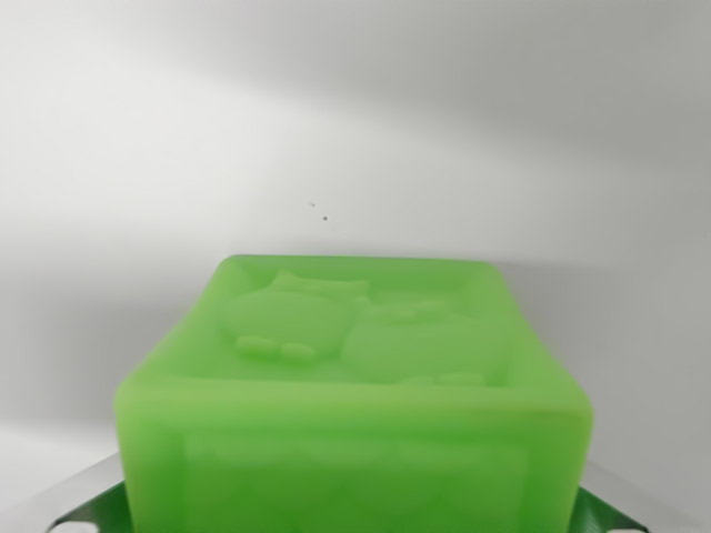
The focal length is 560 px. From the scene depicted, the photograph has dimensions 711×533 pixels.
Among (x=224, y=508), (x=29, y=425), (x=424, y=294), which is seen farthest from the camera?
(x=29, y=425)

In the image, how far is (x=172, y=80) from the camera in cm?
10.2

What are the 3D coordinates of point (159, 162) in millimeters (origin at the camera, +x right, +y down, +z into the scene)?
(-38, -20, 106)

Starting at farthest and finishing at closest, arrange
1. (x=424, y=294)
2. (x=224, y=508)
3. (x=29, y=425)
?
1. (x=29, y=425)
2. (x=424, y=294)
3. (x=224, y=508)

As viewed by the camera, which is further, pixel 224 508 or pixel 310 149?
pixel 310 149

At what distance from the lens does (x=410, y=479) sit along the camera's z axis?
7.2 centimetres

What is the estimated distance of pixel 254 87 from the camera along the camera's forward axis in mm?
102

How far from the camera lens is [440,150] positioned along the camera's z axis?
0.105 metres

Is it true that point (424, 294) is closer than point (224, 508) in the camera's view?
No

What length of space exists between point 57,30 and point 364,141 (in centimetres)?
5.8

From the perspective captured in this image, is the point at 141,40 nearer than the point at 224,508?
No

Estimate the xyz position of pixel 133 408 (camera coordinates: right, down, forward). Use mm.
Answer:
(-28, 17, 68)

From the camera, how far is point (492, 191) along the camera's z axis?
0.107 m

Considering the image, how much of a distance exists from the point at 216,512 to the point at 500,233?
0.069 meters

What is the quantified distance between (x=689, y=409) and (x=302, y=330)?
87 mm

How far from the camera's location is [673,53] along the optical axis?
0.099m

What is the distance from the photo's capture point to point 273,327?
0.279 feet

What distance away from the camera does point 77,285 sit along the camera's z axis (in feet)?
0.372

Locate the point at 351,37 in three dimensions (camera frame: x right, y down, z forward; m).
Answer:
(-0.002, -0.041, 0.100)

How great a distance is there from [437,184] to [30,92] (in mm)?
76

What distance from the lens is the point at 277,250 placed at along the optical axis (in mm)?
111
